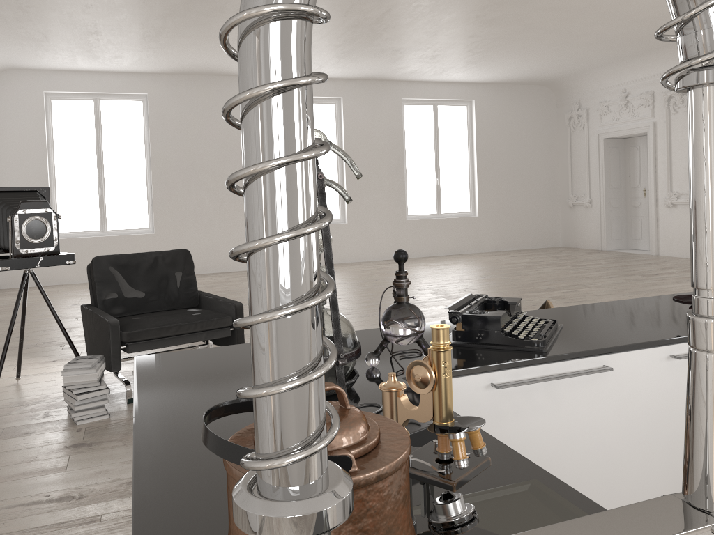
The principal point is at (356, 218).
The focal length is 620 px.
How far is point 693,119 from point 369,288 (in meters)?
8.92

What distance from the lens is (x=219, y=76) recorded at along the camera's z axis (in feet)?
39.1

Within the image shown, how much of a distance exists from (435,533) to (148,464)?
0.58 m

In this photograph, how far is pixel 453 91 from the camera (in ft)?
44.8

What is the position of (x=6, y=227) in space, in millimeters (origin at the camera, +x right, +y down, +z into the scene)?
(-2481, 65, 4364)

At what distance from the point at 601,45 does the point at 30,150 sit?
10146mm

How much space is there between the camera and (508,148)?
14.2 metres

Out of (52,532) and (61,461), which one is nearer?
(52,532)

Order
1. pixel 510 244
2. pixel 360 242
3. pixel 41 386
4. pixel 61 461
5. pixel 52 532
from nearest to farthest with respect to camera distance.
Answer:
1. pixel 52 532
2. pixel 61 461
3. pixel 41 386
4. pixel 360 242
5. pixel 510 244

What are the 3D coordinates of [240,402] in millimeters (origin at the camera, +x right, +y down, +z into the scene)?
(-115, 183, 613)

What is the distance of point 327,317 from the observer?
4.65 feet

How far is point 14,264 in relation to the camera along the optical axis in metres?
4.23

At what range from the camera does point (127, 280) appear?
16.0ft

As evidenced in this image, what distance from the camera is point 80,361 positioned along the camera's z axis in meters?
3.96

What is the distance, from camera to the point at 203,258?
39.0ft

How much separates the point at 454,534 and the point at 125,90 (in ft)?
38.8

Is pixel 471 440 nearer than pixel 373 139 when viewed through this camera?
Yes

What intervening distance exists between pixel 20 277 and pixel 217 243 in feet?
11.3

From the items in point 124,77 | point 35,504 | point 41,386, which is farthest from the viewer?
point 124,77

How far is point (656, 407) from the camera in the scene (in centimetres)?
181

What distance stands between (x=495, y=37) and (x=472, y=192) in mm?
4807

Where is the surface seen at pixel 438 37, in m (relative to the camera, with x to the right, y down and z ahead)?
(1.28, -2.85, 9.68)
